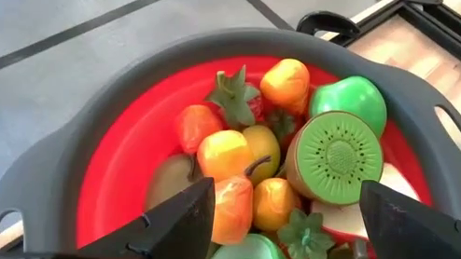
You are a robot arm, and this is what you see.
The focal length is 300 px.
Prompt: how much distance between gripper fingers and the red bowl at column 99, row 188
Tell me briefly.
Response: About 10.0 centimetres straight-line.

